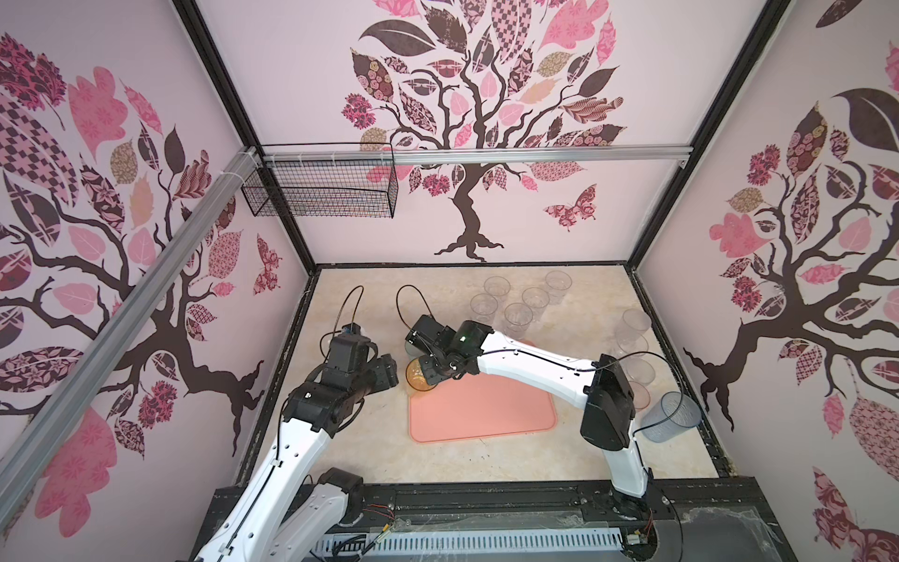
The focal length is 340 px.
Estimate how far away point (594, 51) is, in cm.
77.1
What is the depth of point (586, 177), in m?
1.032
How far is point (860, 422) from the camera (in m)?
0.580
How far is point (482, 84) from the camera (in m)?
0.820
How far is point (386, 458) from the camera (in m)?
0.830
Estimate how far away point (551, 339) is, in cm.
105.4
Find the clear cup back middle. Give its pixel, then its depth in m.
(536, 299), 1.091 m
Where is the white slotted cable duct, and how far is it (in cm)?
(594, 537), 72.4 cm
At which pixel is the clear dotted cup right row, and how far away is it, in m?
(637, 319), 1.007 m
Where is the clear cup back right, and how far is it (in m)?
(557, 282), 1.127 m
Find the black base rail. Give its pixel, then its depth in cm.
(690, 505), 76.6 cm
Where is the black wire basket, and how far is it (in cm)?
(287, 180), 95.8 cm
